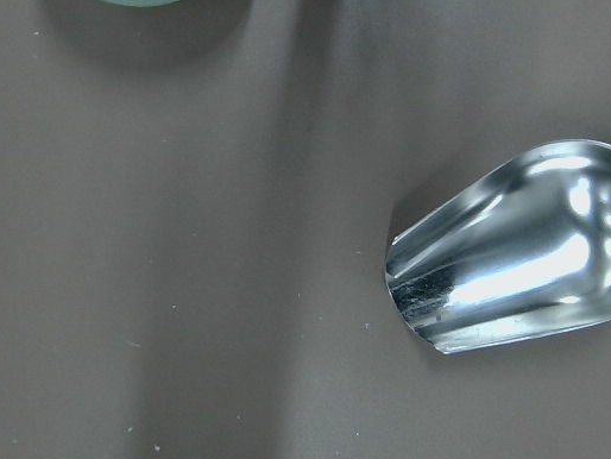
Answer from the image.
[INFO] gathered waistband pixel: not in frame
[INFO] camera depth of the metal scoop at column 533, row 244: 29.8 cm
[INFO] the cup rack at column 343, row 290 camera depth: cup rack not visible
